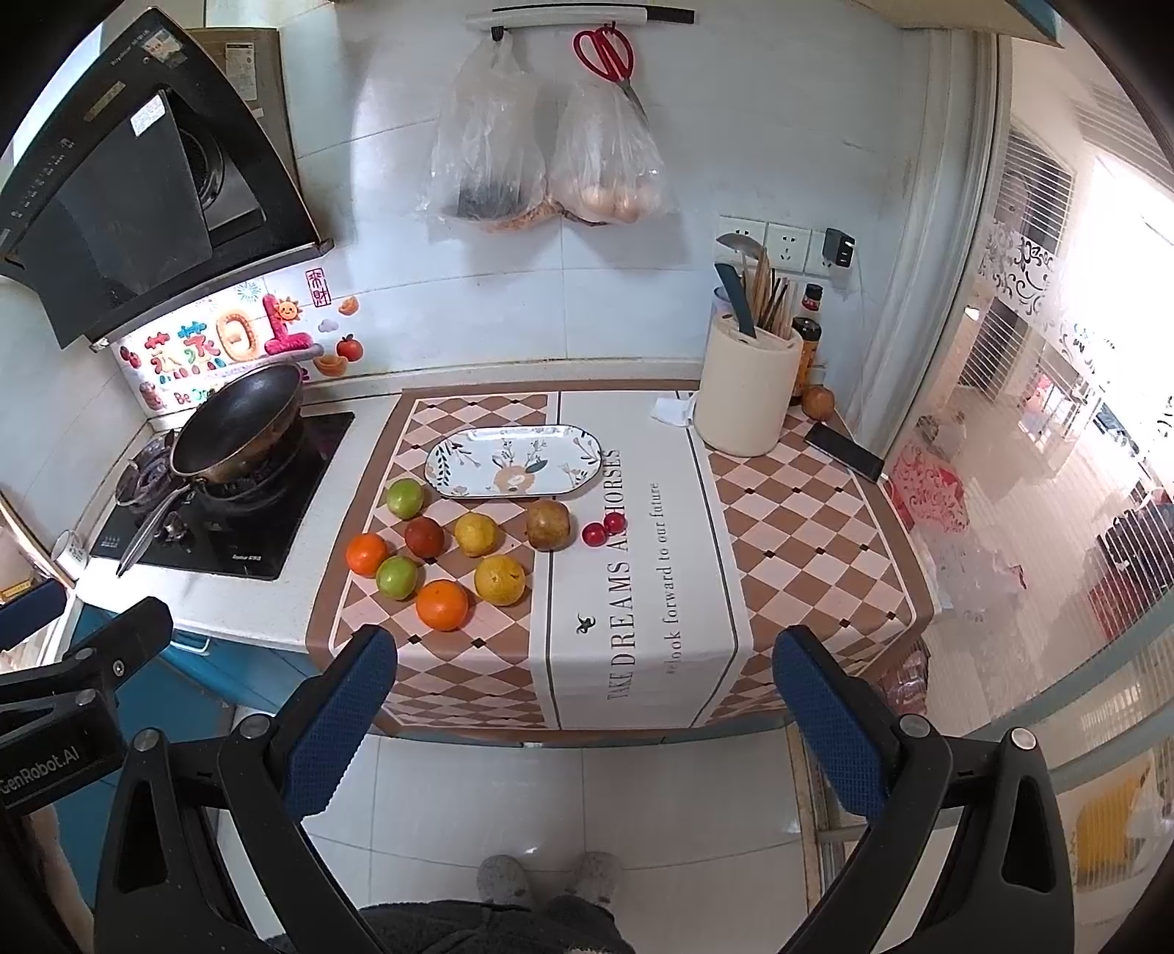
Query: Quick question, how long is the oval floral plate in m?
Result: 0.278m
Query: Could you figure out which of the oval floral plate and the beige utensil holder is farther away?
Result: The oval floral plate
